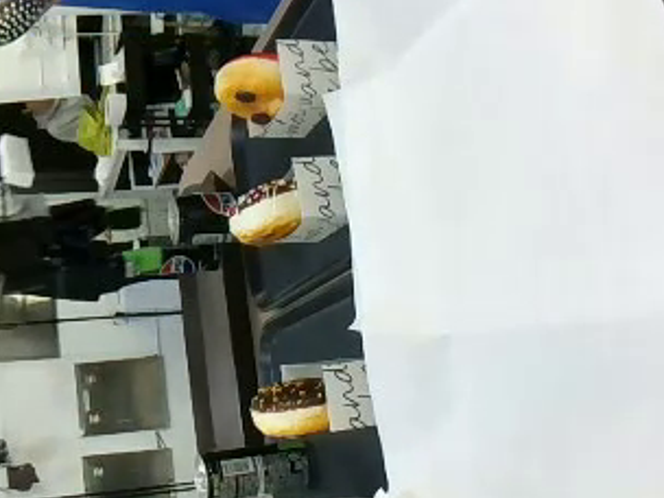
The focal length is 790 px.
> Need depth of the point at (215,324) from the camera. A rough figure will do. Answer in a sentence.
It's 106 centimeters away.
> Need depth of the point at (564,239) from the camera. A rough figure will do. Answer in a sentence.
It's 39 centimeters away.
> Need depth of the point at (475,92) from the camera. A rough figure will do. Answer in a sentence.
It's 46 centimeters away.
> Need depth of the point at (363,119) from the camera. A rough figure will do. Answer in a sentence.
It's 54 centimeters away.
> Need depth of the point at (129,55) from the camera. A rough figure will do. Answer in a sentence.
It's 298 centimeters away.
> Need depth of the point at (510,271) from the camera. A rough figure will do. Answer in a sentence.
It's 43 centimeters away.
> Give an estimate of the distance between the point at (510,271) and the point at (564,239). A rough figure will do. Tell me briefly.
Around 5 centimeters, point to point.
